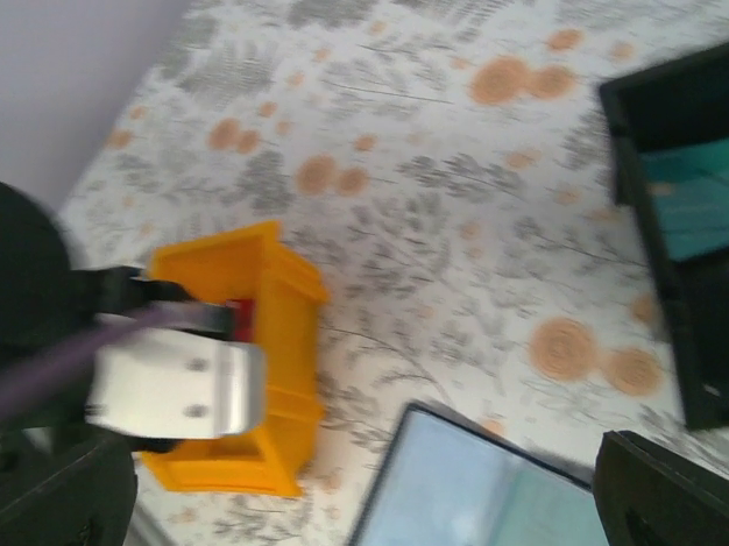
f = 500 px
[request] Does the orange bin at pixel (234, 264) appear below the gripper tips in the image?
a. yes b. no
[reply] b. no
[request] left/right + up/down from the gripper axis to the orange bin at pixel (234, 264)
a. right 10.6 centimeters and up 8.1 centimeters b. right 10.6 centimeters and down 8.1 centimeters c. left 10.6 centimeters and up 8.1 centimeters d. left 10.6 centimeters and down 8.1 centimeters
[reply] d. left 10.6 centimeters and down 8.1 centimeters
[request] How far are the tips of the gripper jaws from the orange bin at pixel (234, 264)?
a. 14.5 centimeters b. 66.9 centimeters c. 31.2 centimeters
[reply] c. 31.2 centimeters
